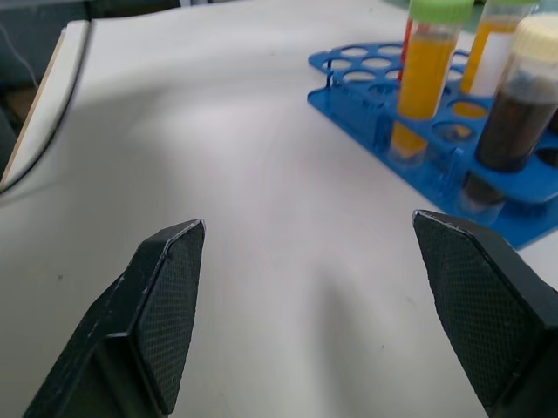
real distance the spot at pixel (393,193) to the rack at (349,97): 9.6 cm
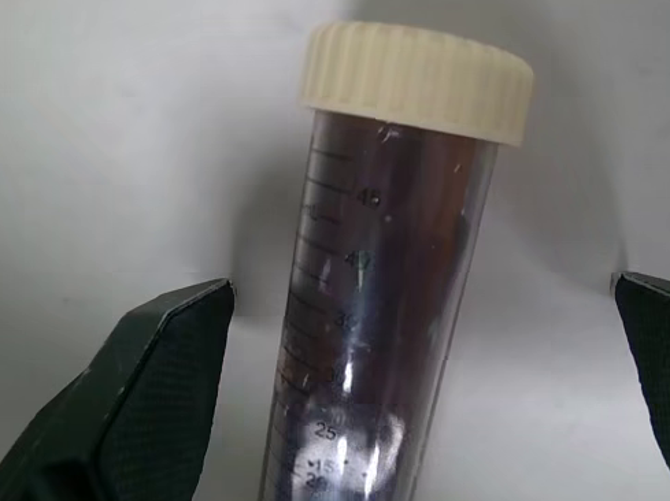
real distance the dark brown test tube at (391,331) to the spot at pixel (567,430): 4.9 cm
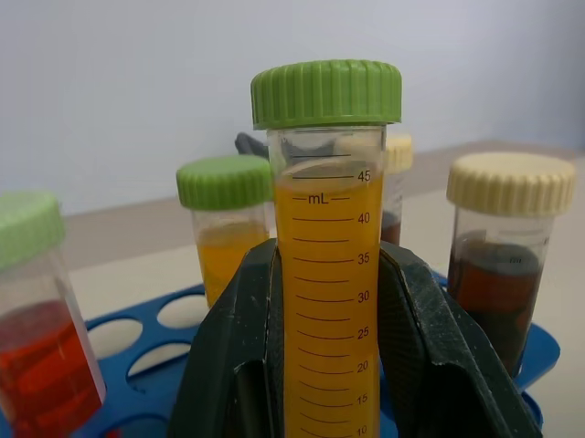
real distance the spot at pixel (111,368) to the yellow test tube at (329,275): 11.4 cm
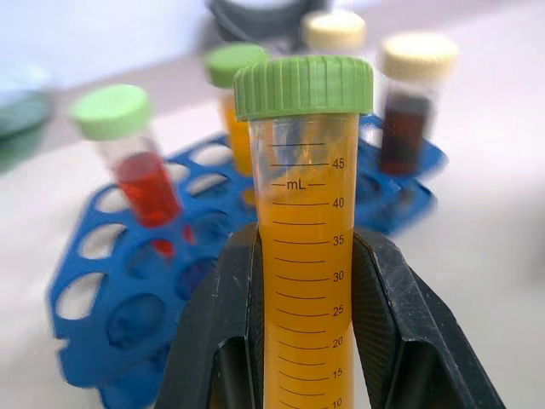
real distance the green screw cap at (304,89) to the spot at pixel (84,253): 18.3 cm
